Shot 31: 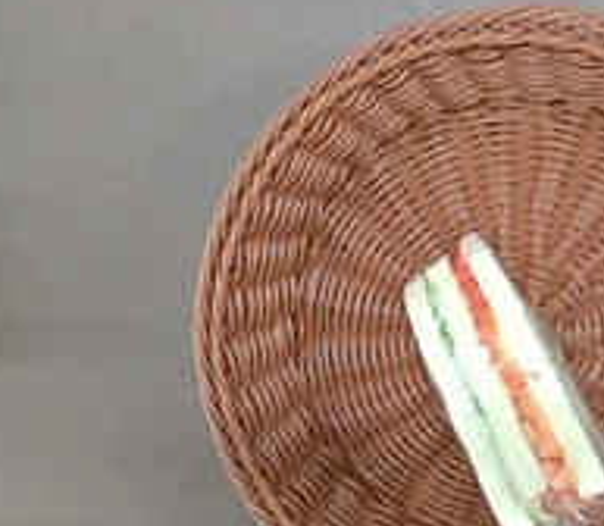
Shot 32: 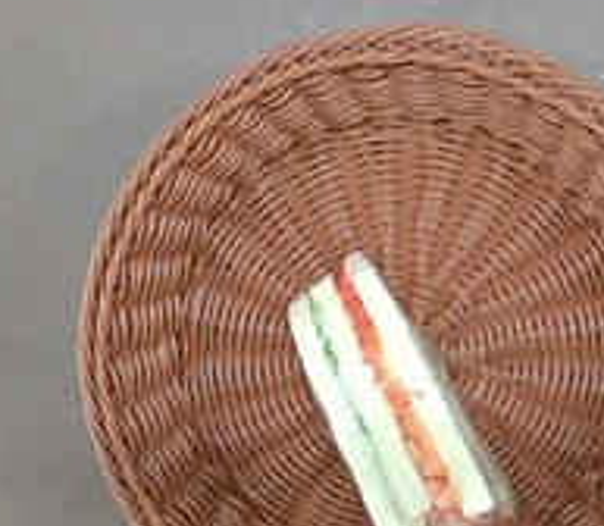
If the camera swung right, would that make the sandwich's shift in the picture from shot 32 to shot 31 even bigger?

no

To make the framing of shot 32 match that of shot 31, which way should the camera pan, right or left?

left

